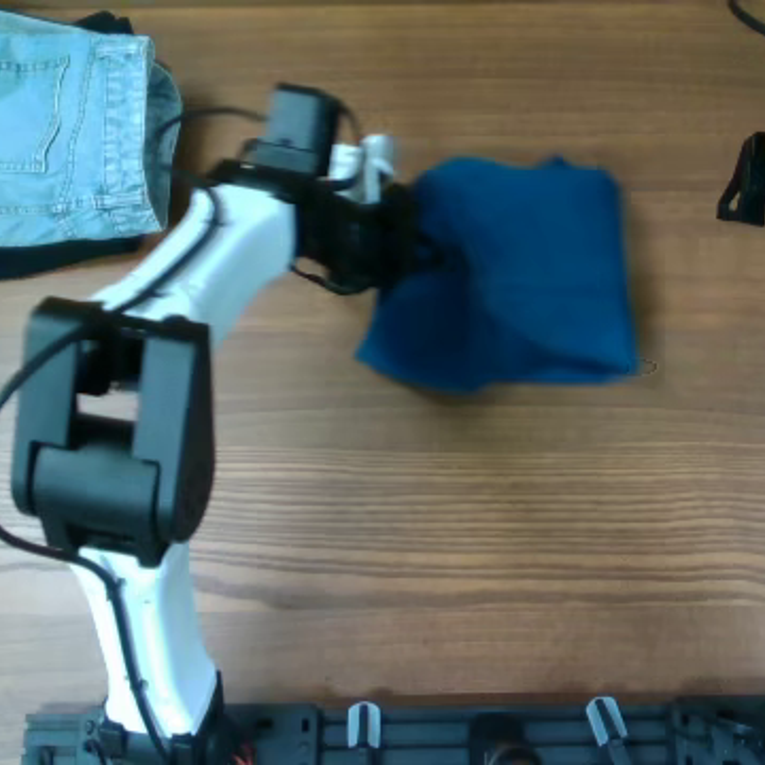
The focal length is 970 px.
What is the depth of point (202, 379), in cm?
51.2
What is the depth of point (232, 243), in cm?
60.2
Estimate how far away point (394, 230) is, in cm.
81.9
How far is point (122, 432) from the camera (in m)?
0.53
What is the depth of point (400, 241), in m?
0.81
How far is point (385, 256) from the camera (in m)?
0.82
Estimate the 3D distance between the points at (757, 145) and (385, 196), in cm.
30.5
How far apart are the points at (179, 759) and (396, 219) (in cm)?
44.8
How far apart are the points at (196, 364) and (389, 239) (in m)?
0.35
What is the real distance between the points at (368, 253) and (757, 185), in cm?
31.6
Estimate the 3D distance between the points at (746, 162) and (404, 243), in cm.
27.8
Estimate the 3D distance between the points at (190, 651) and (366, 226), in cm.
36.3
